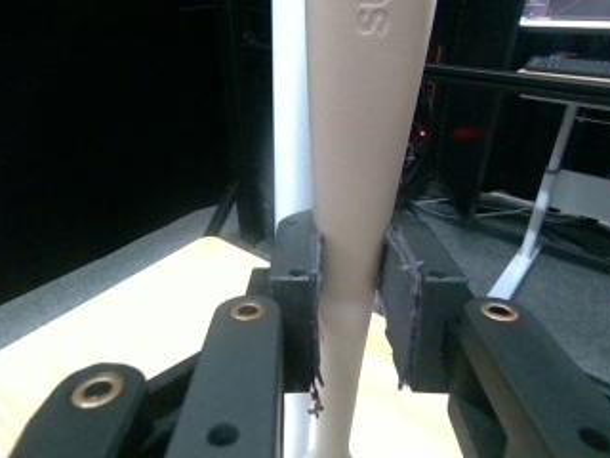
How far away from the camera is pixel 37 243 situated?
1.17 meters

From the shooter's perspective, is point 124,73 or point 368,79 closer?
point 368,79

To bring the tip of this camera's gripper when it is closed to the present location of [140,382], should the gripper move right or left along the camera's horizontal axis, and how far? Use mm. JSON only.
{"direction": "left", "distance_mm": 33}

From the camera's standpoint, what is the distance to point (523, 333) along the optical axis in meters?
0.06

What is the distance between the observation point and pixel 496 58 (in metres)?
1.37

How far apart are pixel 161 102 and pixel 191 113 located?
0.368 ft

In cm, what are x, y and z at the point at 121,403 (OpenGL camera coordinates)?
(-2.4, -2.3, -5.4)

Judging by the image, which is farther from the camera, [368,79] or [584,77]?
[584,77]

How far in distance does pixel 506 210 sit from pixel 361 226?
6.522ft

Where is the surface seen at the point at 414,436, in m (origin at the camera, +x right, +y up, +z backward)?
(0.104, -0.196, -0.390)

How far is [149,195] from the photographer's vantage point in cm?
136.9

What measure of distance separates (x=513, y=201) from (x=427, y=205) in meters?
0.40

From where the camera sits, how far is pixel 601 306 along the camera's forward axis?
1.39 m

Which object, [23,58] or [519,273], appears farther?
[519,273]

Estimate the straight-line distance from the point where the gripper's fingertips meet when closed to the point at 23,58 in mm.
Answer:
1219

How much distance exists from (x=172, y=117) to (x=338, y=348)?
1355 mm

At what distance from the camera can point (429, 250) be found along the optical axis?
0.273ft

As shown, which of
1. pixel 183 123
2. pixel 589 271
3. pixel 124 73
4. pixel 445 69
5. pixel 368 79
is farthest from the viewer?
pixel 589 271

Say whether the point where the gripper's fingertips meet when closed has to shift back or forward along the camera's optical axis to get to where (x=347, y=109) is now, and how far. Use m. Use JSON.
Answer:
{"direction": "back", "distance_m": 0.039}

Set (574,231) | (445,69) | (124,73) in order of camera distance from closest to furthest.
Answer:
(445,69), (124,73), (574,231)

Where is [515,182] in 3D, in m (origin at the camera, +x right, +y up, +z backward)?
(0.994, 0.221, -1.940)

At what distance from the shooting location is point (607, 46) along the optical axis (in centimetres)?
126.0

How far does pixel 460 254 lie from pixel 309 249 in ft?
5.60

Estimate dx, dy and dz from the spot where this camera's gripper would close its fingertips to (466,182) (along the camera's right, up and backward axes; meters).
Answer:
(0.701, 0.213, -1.706)

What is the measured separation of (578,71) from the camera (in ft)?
3.54

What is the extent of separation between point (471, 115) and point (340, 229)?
181.6 cm

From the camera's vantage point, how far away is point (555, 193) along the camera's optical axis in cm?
147.1
